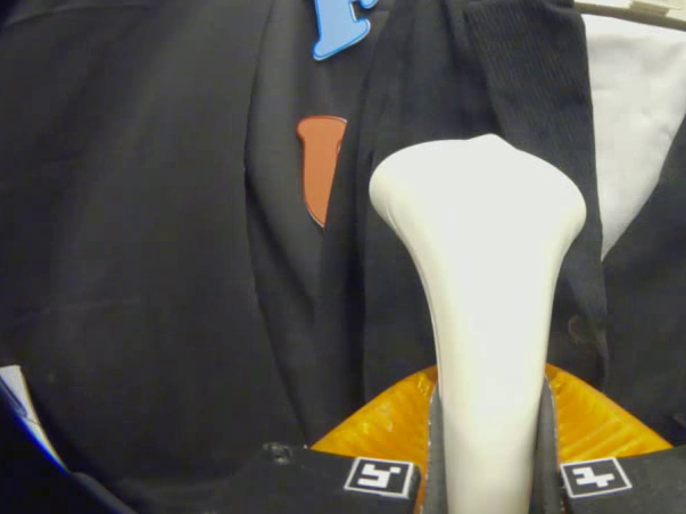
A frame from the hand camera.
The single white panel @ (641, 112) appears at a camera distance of 5.3 in.
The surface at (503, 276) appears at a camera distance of 4.4 in.
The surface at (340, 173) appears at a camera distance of 10.9 in.
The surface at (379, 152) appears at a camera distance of 9.0 in.
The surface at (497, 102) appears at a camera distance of 6.6 in.
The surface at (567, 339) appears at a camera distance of 7.3 in.
